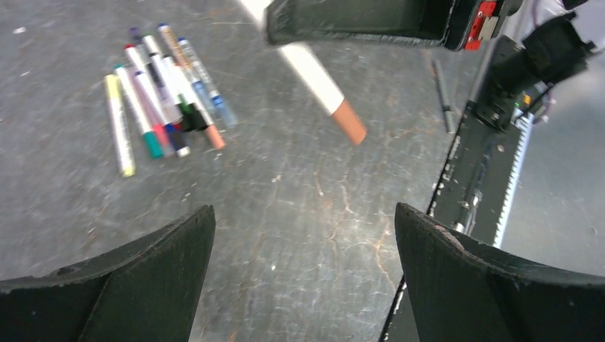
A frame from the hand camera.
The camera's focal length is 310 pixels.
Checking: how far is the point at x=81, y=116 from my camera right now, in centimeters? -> Close to 34.6 cm.
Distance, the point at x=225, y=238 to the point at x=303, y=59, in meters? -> The distance is about 0.264 m.
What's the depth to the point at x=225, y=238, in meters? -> Somewhere near 0.359 m.
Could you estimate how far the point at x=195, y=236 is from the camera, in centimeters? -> It's about 12.1 cm away.
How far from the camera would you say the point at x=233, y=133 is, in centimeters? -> Around 39.2 cm.
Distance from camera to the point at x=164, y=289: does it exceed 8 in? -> nope
